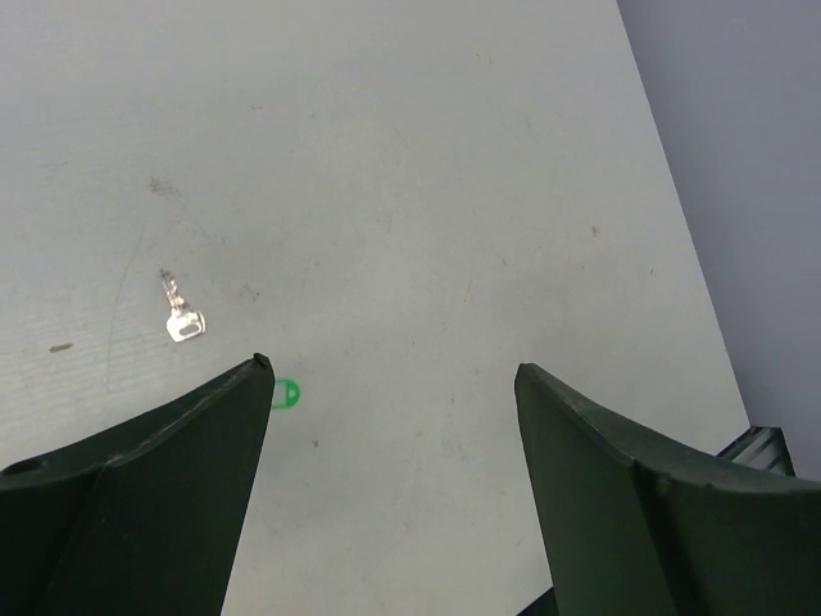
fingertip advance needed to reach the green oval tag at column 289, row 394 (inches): 4.6
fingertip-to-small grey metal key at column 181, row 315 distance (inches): 10.5
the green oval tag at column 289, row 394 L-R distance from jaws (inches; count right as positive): -3.5
